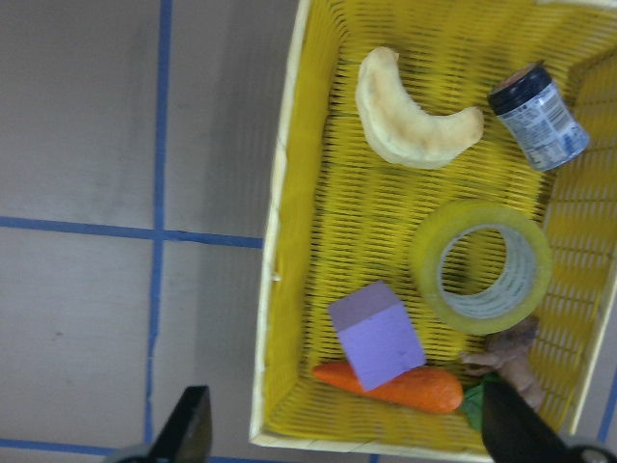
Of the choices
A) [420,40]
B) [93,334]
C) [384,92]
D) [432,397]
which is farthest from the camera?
[93,334]

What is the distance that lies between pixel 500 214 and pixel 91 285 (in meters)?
0.379

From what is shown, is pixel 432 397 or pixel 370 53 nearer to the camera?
pixel 370 53

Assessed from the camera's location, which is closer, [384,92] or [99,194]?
[384,92]

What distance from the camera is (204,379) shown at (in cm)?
45.3

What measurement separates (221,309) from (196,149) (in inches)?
6.10

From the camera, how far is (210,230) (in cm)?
42.3

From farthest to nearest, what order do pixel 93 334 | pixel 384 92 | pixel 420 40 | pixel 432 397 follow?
1. pixel 93 334
2. pixel 432 397
3. pixel 420 40
4. pixel 384 92

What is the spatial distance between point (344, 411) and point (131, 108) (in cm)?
33.8

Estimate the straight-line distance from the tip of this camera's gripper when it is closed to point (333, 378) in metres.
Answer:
0.271

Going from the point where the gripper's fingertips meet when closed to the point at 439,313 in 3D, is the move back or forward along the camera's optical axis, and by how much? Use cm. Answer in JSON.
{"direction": "forward", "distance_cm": 22.3}

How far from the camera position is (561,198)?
1.351 feet

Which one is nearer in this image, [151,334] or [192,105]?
[192,105]

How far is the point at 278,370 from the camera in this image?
1.278 ft

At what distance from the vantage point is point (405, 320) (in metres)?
0.366

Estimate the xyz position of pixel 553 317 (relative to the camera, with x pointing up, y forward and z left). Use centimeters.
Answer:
(-7.8, 40.7, -22.1)

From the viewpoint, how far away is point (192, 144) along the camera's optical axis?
1.336ft

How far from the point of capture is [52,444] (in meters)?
0.466

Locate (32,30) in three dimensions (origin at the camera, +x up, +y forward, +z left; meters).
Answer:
(0.175, 0.386, 0.241)

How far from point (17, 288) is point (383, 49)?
404mm

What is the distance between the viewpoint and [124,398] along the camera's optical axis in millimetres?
456

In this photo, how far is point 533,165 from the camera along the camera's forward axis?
0.380 m

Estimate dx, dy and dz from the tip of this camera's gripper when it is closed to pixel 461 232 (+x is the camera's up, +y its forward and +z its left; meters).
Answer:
(0.057, 0.211, -0.113)

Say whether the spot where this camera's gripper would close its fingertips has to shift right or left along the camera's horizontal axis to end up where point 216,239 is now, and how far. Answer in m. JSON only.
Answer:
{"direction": "left", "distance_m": 0.101}

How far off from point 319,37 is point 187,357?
32.2 cm

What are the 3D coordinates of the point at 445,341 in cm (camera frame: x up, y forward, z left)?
(-10.8, 44.1, -13.3)

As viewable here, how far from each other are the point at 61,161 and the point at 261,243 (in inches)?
7.75
